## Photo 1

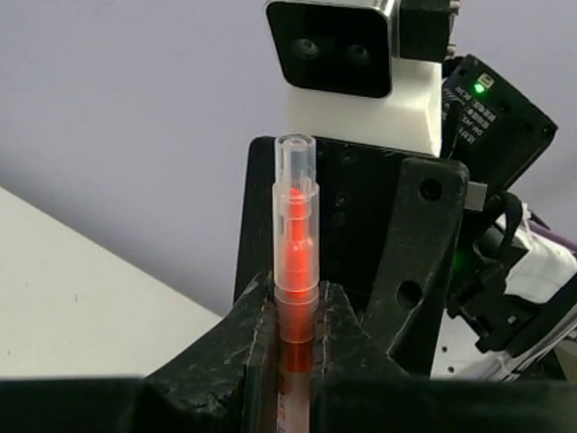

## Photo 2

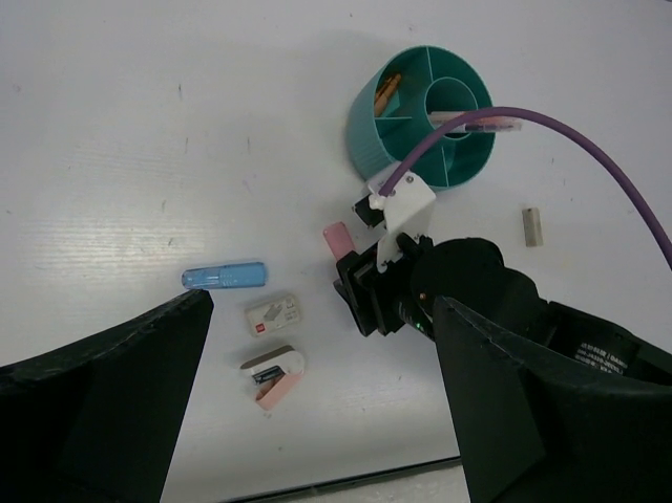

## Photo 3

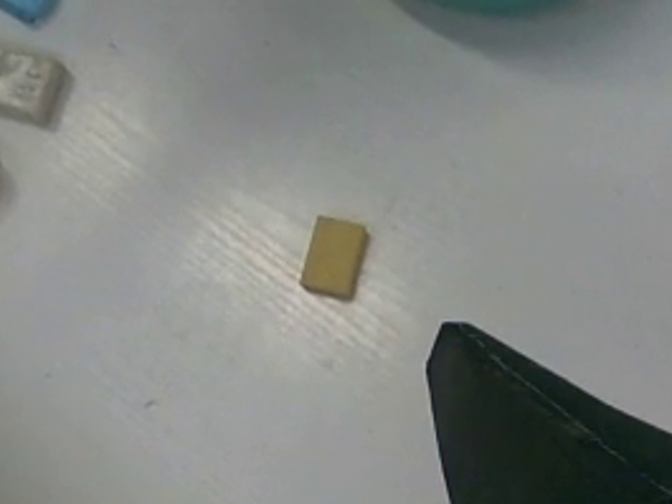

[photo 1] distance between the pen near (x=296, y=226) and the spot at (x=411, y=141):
9.5 cm.
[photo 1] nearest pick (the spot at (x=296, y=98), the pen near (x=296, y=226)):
The pen near (x=296, y=226).
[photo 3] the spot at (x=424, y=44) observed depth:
47.1 cm.
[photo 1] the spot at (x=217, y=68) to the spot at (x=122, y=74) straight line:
14.4 cm.
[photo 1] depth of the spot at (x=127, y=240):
91.6 cm.
